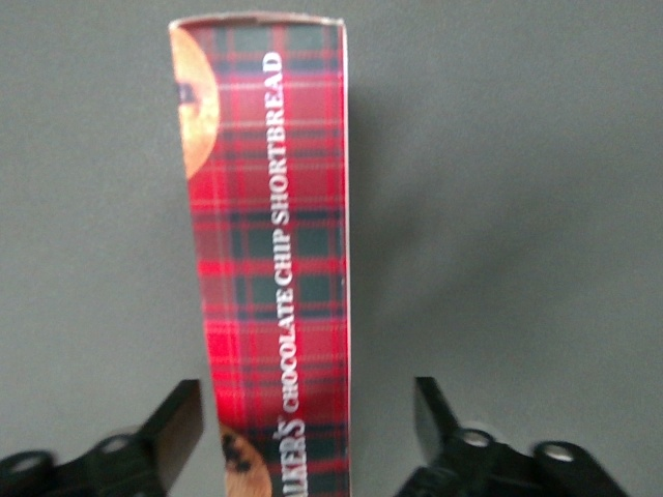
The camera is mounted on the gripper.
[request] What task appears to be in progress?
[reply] A gripper appears to be positioned to pick up a box of shortbread.
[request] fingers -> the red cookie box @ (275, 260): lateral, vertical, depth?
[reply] left by 0.1 inches, up by 2.4 inches and back by 2.0 inches
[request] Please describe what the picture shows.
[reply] A red tartan box of Walker's Chocolate Chip Shortbread is on a plain grey surface, with two black gripper fingers visible at the bottom of the view.
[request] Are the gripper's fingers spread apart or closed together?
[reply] Spread apart
